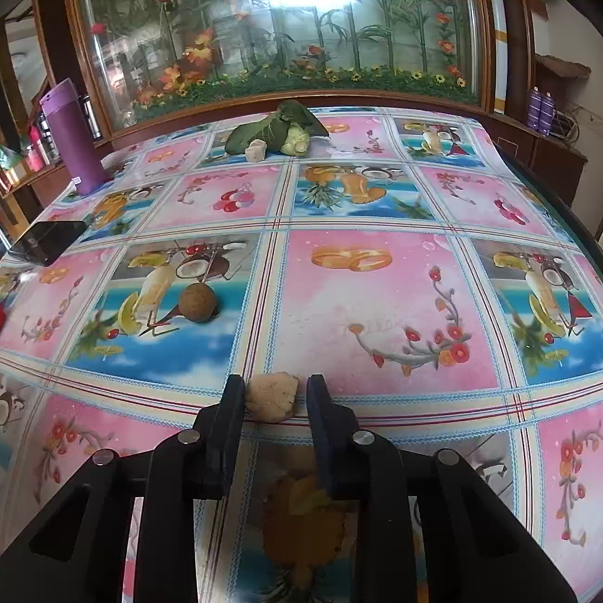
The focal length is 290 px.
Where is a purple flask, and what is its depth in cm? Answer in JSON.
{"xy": [87, 174], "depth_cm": 37.7}
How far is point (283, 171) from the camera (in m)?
0.294
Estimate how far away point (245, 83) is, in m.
0.937
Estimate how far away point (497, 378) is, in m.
0.112
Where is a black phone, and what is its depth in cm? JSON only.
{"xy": [41, 246], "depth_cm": 27.3}
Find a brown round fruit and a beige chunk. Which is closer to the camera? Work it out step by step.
Brown round fruit: at (198, 302), depth: about 15.3 cm
Beige chunk: at (270, 394), depth: about 12.3 cm
Comparison: 12.3 < 15.3
Closer to the camera: beige chunk
